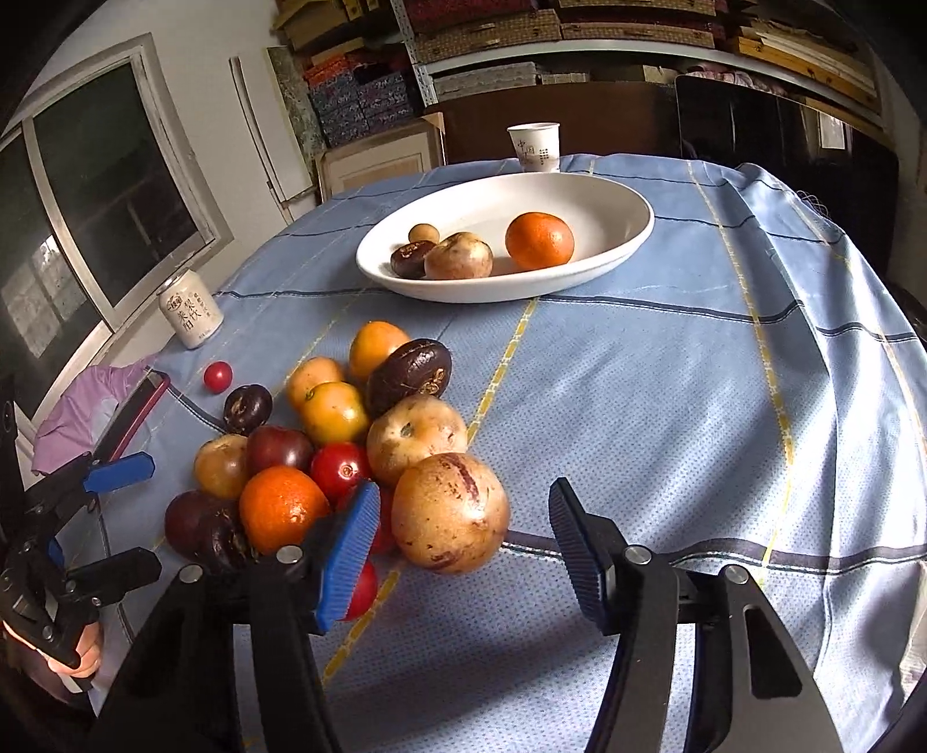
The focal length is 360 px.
Prompt: What's the minimum gripper opening that fits around the tan fruit seen at <451, 513>? Measure in centimeters. Roughly is fine. Spell it out.
Response: four centimetres

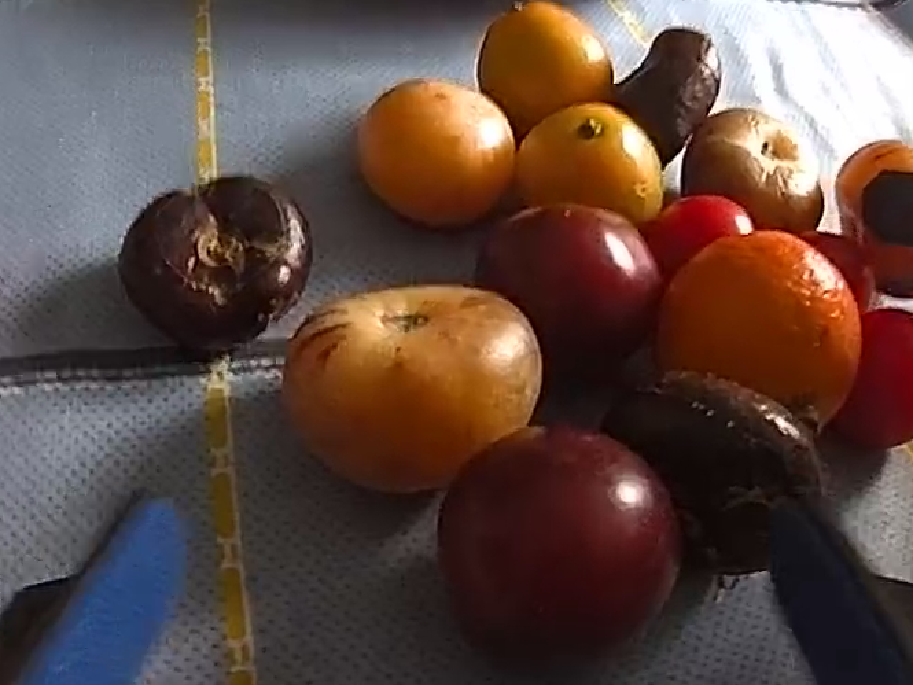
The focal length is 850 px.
Prompt: What's the minimum gripper opening that fits around the dark red plum seen at <558, 544>? Measure in centimeters. Roughly is fine. Spell it out.
Response: four centimetres

